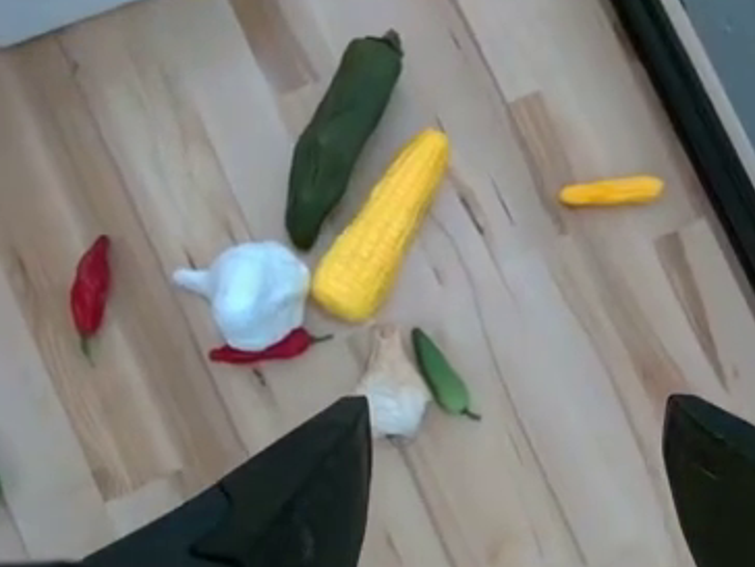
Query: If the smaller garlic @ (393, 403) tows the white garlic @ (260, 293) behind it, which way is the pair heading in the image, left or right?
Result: right
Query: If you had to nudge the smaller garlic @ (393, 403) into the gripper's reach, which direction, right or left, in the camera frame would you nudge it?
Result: right
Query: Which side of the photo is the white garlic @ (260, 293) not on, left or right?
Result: right
